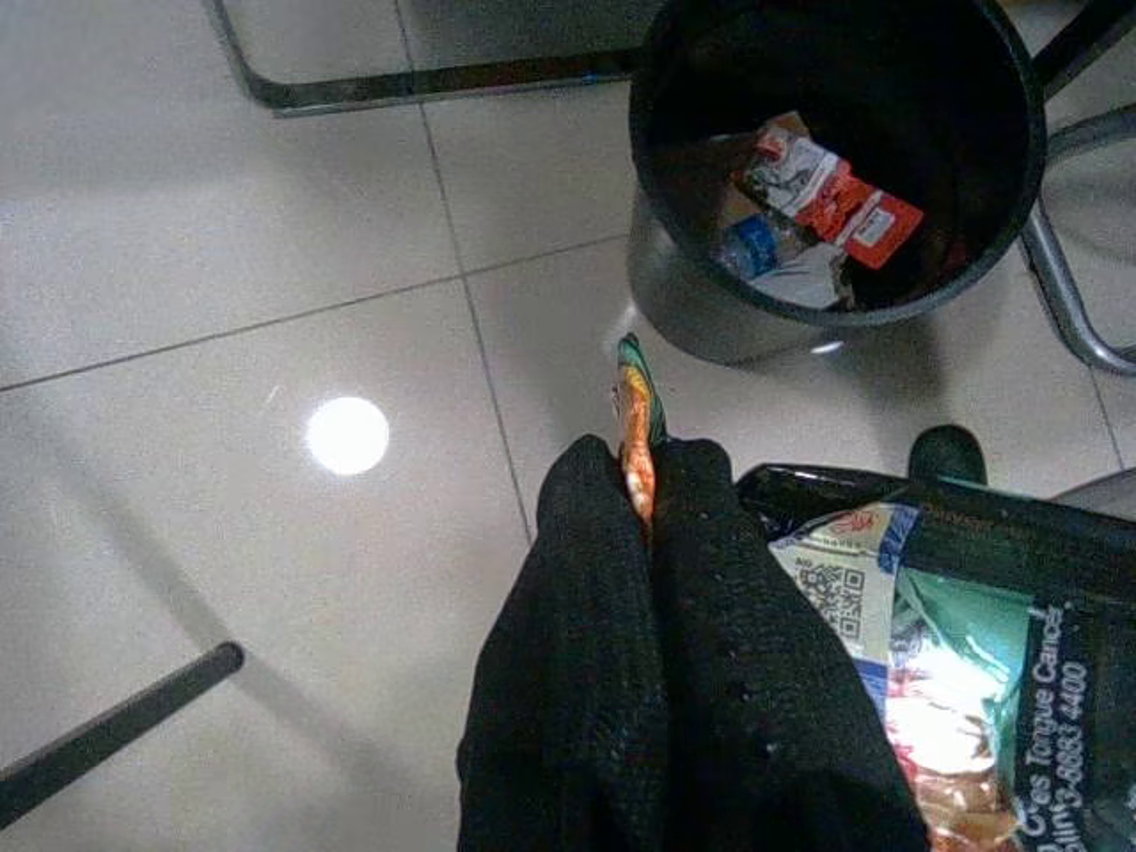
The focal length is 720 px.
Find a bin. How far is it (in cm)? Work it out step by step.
Position in the image: (964, 105)
Endpoints: (639, 181), (1039, 181)
Apparent span = 1039 − 639 = 400 px
Physical span ≈ 25.7 cm
Depth = focal length × physical span / apparent span = 720 × 25.7 / 400 = 46.3 cm
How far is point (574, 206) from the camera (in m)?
0.657
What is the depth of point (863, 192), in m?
0.599
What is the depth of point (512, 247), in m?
0.654
